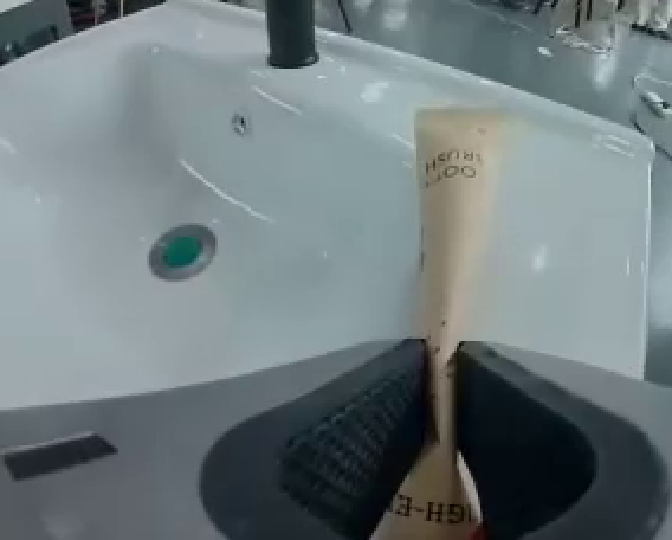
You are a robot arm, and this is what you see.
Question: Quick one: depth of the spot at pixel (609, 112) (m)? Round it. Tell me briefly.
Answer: The depth is 1.07 metres.

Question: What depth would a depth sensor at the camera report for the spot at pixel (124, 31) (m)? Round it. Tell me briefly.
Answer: It's 0.36 metres away.

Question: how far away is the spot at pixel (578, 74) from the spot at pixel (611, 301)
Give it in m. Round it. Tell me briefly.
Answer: I get 1.80 metres.

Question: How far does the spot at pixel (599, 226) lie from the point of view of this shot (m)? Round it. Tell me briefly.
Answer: Close to 0.15 metres.

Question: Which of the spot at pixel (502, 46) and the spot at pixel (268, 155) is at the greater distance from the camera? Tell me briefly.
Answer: It would be the spot at pixel (502, 46).

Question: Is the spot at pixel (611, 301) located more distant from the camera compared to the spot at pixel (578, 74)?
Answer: no

